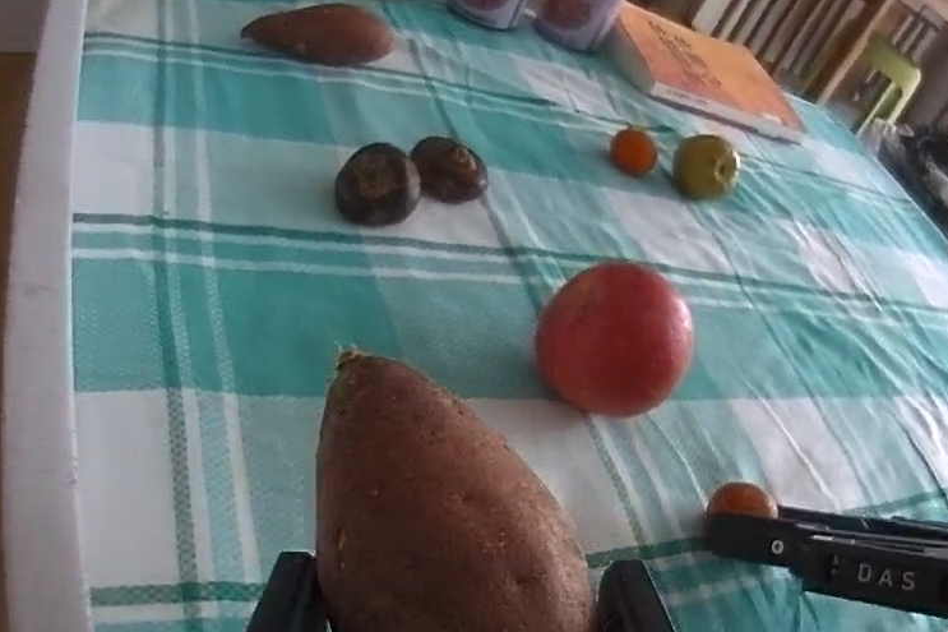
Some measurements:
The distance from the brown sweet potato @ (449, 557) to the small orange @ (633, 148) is four hundred sixty-nine millimetres.
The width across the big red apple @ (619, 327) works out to sixty-four millimetres.
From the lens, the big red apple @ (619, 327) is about three hundred fifteen millimetres away.
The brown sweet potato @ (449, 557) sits one hundred three millimetres from the camera.
